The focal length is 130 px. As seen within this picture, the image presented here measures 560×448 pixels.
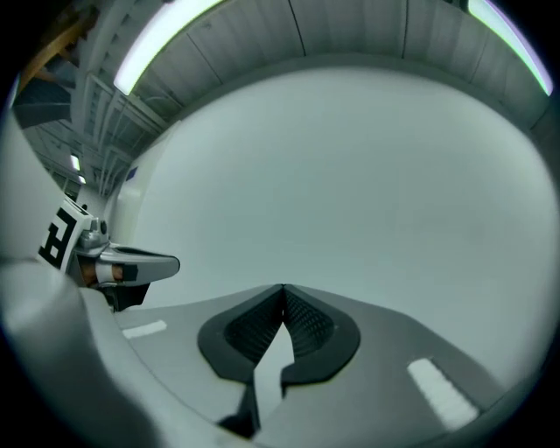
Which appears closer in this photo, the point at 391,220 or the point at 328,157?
the point at 391,220

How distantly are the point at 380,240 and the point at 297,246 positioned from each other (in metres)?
0.161

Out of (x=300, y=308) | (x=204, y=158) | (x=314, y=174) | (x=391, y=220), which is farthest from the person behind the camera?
(x=204, y=158)

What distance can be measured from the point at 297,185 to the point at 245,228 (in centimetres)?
15.6

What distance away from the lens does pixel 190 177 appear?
435 millimetres

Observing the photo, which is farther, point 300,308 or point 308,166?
point 308,166

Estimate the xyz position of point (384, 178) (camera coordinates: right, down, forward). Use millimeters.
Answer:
(218, -87, 238)

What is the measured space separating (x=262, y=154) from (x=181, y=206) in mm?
342

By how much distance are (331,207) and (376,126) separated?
0.926 ft

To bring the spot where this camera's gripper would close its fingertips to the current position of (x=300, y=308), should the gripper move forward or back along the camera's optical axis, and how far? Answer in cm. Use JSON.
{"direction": "back", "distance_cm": 2.6}

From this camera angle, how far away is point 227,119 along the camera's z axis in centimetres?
47.6

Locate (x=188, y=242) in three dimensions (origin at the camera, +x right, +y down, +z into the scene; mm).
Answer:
(-290, 72, 348)

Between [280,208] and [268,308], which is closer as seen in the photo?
[268,308]

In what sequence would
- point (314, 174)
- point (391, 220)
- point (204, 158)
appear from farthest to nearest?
point (204, 158) > point (314, 174) > point (391, 220)

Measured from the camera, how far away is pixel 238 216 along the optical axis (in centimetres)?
31.6

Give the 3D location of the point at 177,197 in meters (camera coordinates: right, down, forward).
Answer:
(-0.416, -0.086, 0.430)

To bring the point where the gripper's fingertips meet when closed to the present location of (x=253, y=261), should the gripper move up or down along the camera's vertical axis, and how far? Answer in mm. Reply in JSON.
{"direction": "down", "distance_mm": 38}

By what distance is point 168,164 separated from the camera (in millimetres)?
545

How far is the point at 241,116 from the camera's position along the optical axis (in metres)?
0.447

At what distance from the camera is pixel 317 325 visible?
0.065 metres

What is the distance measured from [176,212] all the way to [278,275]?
0.438 metres

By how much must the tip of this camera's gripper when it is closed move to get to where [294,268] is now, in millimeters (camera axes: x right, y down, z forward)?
(28, 42, 139)

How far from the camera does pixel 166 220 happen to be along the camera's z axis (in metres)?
0.417

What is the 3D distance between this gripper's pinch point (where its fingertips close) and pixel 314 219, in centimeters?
17.7

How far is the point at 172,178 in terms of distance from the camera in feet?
1.594

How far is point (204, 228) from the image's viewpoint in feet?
1.119

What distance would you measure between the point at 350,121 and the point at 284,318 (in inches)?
17.93
